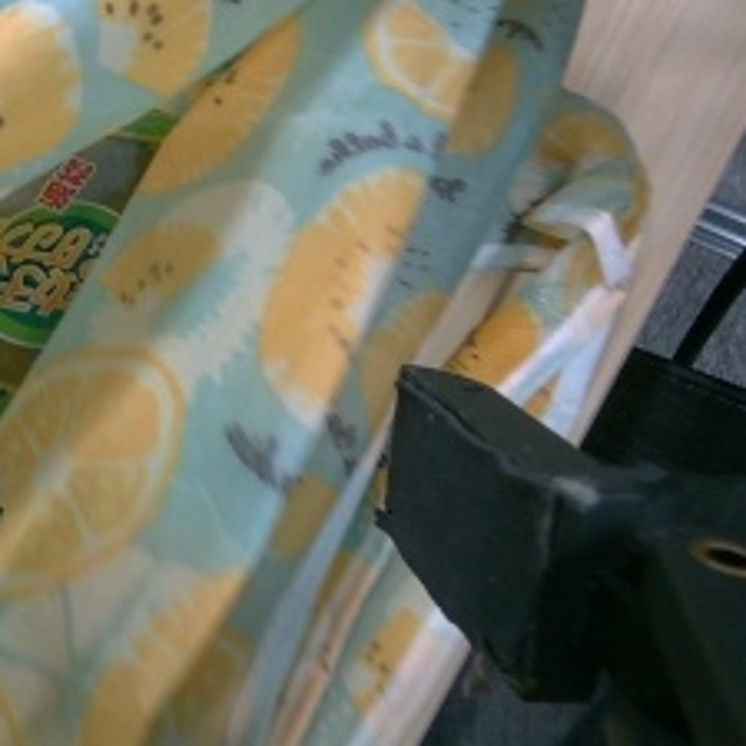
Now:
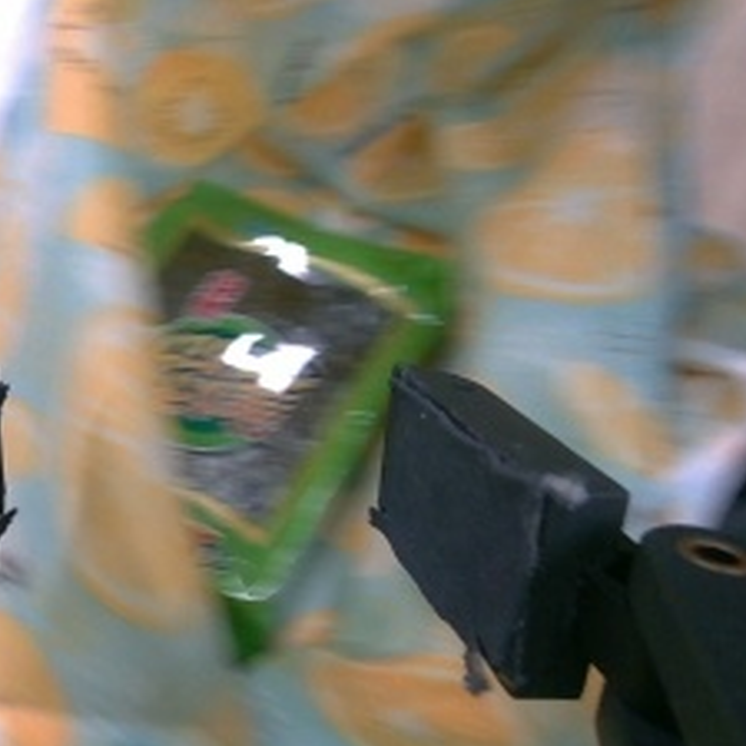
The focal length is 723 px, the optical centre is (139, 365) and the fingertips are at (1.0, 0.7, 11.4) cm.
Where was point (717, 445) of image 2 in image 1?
[577, 311]
